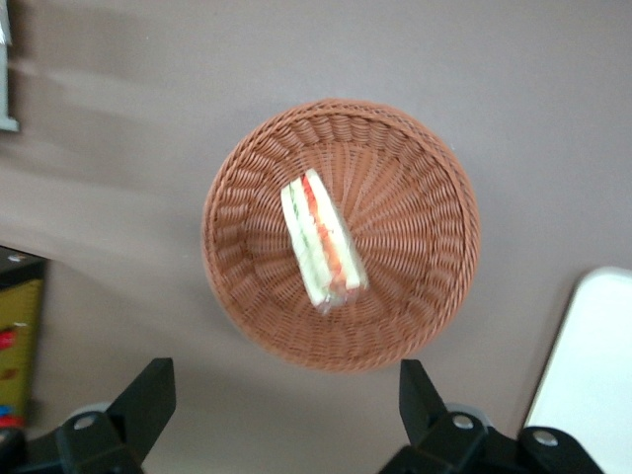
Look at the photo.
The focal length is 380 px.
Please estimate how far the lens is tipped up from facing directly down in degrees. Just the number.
10

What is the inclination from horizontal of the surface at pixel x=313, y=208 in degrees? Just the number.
40

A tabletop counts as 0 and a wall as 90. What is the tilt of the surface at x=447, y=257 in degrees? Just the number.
64

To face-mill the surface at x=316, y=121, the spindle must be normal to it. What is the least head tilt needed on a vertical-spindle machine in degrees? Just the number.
58

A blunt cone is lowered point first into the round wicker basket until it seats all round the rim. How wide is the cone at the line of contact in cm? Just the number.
27.4

